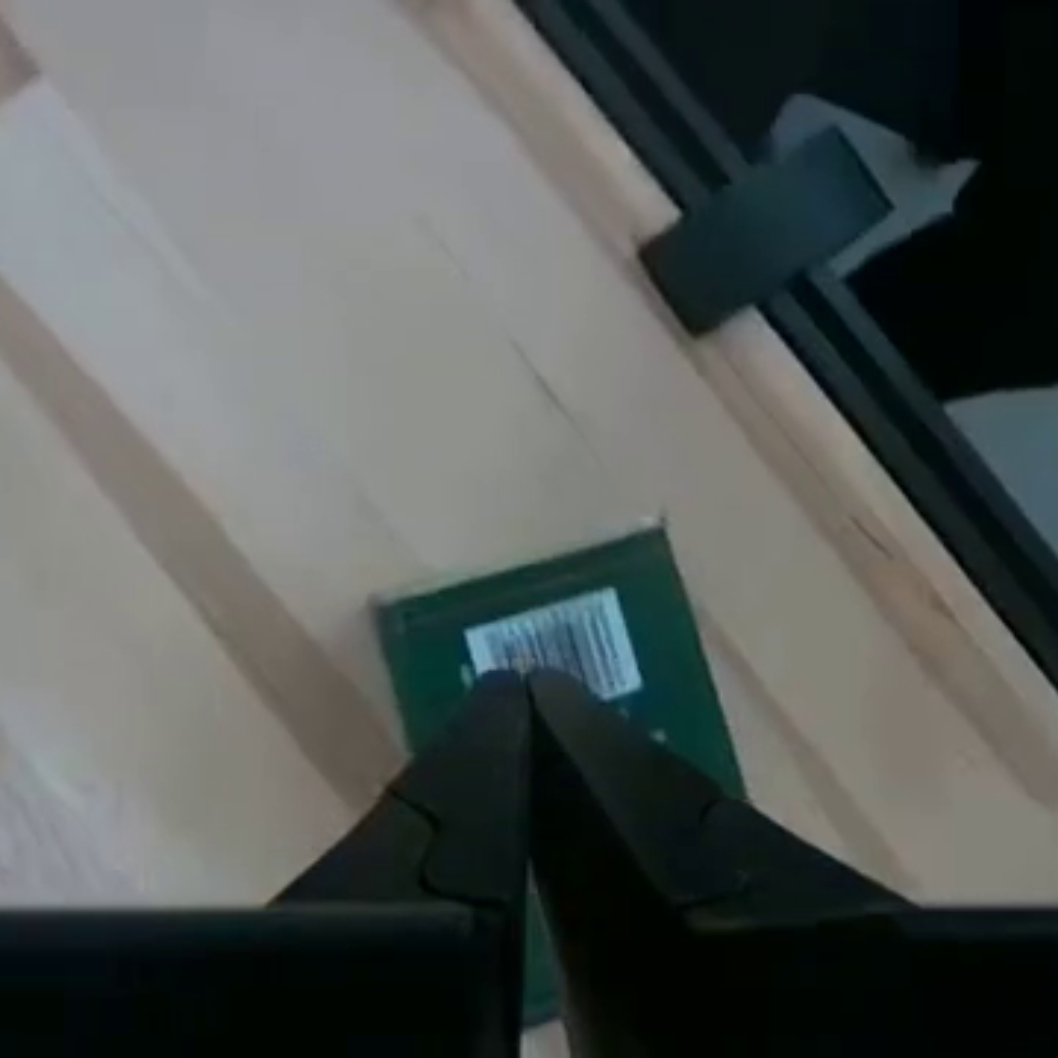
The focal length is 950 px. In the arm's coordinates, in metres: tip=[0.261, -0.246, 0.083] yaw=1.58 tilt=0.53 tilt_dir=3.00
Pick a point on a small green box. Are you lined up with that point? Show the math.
Small green box: pixel (580, 612)
Spot straight below the gripper: (458, 703)
Error right in the image ≈ 0.019 m
Error up in the image ≈ 0.017 m
Image right, in the arm's axes = (cos(yaw), sin(yaw)) = (cos(1.58), sin(1.58)) = (-0.009, 1.000)
Image up, in the arm's axes = (-sin(yaw), cos(yaw)) = (-1.000, -0.009)
Move = error right × image right + error up × image up = 0.019 × (-0.009, 1.000) + 0.017 × (-1.000, -0.009) = (-0.017, 0.019) m
Goal = tip + move = (0.261, -0.246) + (-0.017, 0.019) = (0.244, -0.227) m
Distance to move = √((-0.017)² + 0.019²) = 0.025 m
Lined up (within 0.02 m)? 0.025 ≥ 0.02, so no
